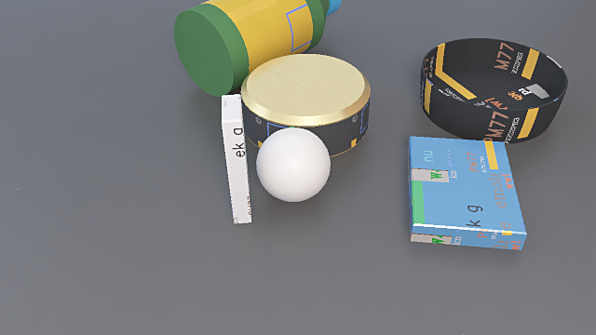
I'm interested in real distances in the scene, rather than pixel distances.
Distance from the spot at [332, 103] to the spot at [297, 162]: 6.2 cm
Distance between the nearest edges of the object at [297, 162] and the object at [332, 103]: 0.4 cm
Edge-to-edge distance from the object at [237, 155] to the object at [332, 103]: 3.5 cm
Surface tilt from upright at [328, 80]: 90 degrees
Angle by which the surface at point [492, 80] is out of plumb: 90 degrees
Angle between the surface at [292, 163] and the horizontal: 48 degrees
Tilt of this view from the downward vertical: 50 degrees
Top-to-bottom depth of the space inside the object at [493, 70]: 2.2 cm
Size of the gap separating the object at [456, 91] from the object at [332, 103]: 4.0 cm
